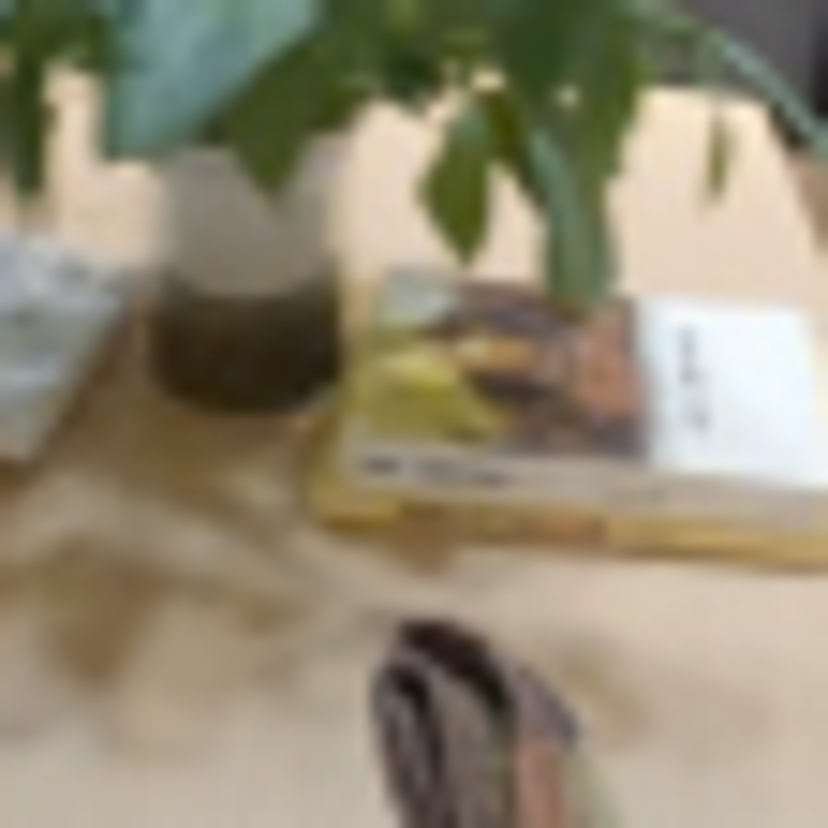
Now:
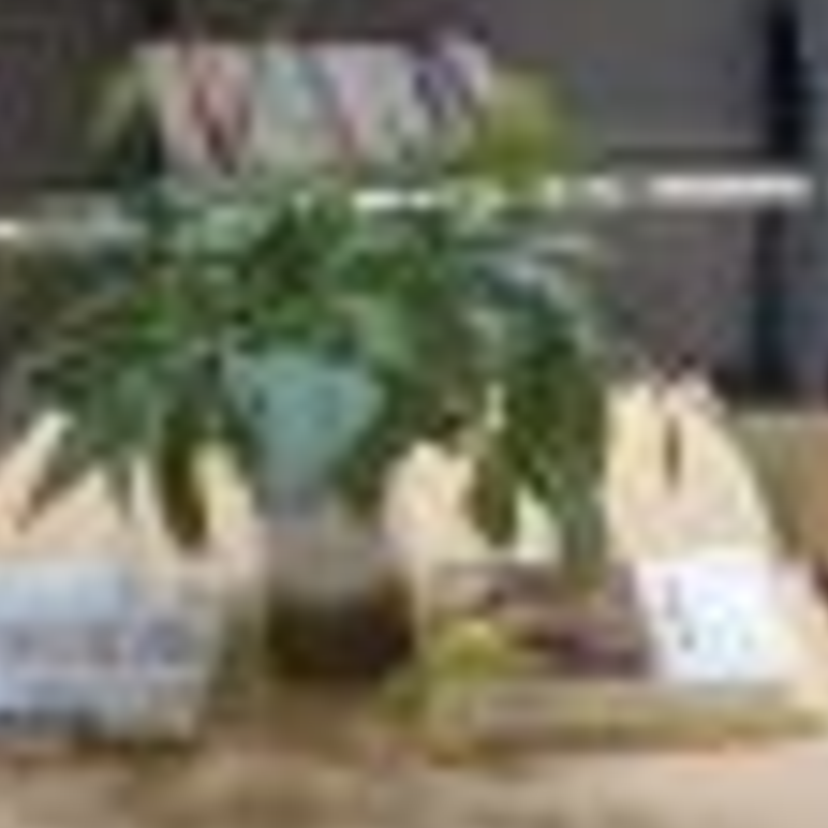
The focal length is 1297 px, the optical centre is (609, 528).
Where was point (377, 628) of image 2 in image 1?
[291, 344]
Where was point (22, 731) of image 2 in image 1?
out of view
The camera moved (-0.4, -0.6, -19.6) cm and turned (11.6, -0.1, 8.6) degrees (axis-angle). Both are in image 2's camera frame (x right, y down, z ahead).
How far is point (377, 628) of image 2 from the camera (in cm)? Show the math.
Same point in image 1: (291, 344)
Lens distortion: small
Without the rotation = (291, 344) rotated by (-11.6, 0.1, -8.6) degrees = (291, 656)
Shift in x = 291 - 377 = -86 px
Pixels from centre = 291 - 609 = -318 px
Depth = (focal length * move right - pixels from centre * move ahead) / shift = (1297 * (-0.4) - (-318) * (-19.6)) / (-86) = (-518.8 - 6232.8) / (-86) = -6751.6 / (-86) = 78.5 cm
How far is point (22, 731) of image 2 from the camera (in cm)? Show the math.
Same point in image 1: out of view, so can't triangulate
Depth ≈ 68.9 cm
